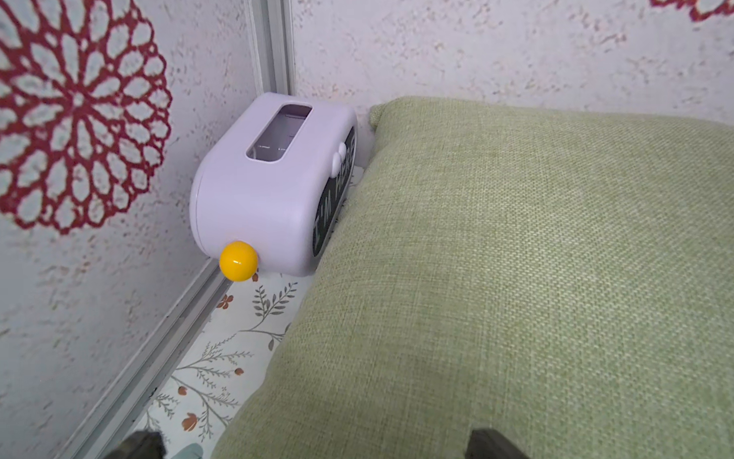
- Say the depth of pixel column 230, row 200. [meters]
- 0.247 m.
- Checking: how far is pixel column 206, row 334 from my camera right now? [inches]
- 10.7 in.
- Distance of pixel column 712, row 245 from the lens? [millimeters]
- 175 mm.
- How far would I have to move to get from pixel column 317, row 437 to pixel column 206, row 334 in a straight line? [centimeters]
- 18.6 cm.
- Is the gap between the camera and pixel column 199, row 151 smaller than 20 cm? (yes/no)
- No.
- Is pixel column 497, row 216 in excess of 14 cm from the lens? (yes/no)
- Yes.
